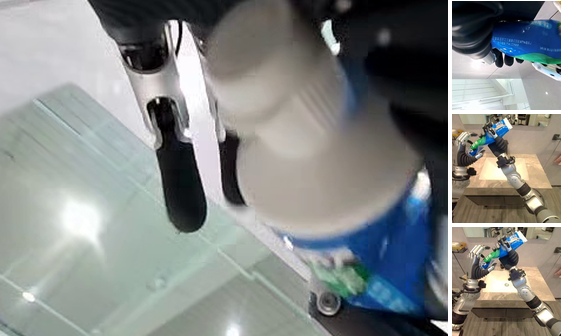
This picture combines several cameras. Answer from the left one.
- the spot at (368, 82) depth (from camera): 7.1 centimetres
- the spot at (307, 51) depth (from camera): 7.0 centimetres
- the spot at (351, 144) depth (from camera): 7.8 centimetres
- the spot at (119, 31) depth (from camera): 9.4 centimetres
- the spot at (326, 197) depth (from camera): 8.2 centimetres
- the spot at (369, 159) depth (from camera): 7.7 centimetres
